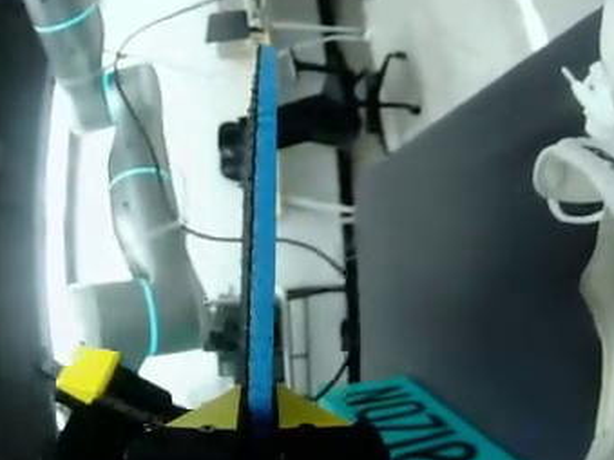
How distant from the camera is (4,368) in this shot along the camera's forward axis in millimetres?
2325

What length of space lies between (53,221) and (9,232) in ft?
1.427

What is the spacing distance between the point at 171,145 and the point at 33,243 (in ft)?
4.643

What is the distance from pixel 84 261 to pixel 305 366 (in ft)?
6.901

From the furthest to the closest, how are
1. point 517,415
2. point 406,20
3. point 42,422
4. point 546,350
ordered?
point 42,422, point 406,20, point 517,415, point 546,350

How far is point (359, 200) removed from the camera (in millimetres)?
861

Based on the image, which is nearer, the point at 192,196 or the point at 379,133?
the point at 379,133

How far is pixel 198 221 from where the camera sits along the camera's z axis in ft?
10.030

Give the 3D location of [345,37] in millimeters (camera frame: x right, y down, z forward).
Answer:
(339, -1542, 2792)

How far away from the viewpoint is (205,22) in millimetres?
3167

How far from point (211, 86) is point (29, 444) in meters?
3.657

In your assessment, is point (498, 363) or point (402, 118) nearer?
point (498, 363)

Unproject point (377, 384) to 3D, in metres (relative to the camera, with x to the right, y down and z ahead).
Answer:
(0.122, 0.253, 0.589)

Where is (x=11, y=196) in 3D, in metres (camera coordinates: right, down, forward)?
(-2.385, -0.305, 2.437)

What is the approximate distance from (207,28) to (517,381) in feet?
10.895

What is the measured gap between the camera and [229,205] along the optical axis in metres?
3.105

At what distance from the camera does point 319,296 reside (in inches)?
123.92

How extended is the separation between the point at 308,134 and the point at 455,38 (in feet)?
3.239

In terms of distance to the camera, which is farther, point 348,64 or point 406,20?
point 348,64

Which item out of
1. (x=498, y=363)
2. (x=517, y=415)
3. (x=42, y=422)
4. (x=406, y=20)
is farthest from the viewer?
(x=42, y=422)

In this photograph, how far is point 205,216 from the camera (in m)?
3.070

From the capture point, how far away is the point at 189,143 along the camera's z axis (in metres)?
3.083

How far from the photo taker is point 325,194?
3228mm
